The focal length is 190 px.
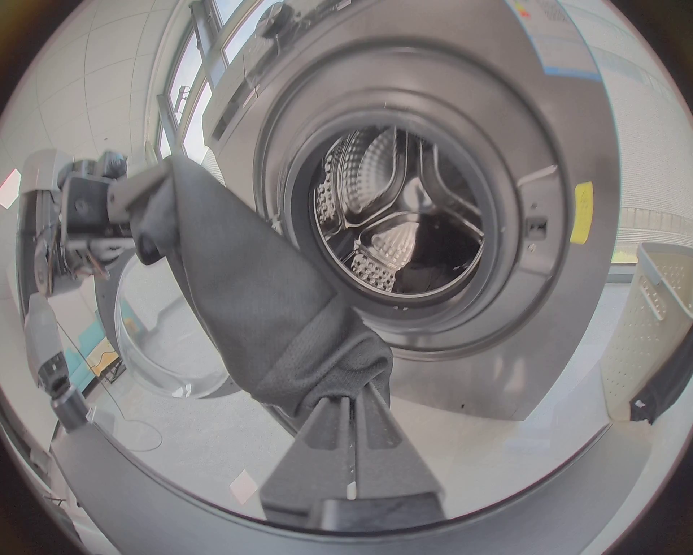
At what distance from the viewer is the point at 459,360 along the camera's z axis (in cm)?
26.9

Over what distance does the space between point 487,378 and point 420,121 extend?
0.379 metres

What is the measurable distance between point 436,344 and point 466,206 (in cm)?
33.2

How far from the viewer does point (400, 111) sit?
0.136 m

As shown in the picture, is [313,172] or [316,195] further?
[316,195]

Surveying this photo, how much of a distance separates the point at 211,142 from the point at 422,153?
45.9 cm

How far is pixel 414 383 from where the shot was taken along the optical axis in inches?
14.81

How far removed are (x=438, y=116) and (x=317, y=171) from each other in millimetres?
202

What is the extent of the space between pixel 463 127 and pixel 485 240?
0.110 m

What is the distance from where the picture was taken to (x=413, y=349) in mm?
329

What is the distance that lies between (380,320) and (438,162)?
0.376 m

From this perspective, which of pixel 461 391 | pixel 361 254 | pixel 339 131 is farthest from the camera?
pixel 361 254

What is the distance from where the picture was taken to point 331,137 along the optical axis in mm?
189

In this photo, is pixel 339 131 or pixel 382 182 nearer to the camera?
pixel 339 131

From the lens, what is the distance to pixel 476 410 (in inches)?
12.34

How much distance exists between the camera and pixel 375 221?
548 millimetres

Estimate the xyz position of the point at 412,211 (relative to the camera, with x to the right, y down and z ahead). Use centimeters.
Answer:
(17.2, -17.6, 46.3)

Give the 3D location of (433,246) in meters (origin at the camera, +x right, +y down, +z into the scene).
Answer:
(0.241, -0.086, 0.489)

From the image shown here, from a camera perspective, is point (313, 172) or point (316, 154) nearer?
point (316, 154)

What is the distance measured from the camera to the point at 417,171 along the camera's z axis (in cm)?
39.4

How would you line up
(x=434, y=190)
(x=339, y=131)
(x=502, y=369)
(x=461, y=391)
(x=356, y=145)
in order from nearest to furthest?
1. (x=339, y=131)
2. (x=502, y=369)
3. (x=461, y=391)
4. (x=434, y=190)
5. (x=356, y=145)

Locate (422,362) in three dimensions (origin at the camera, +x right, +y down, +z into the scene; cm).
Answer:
(14.4, 16.2, 32.5)

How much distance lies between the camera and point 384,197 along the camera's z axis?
48.2 centimetres
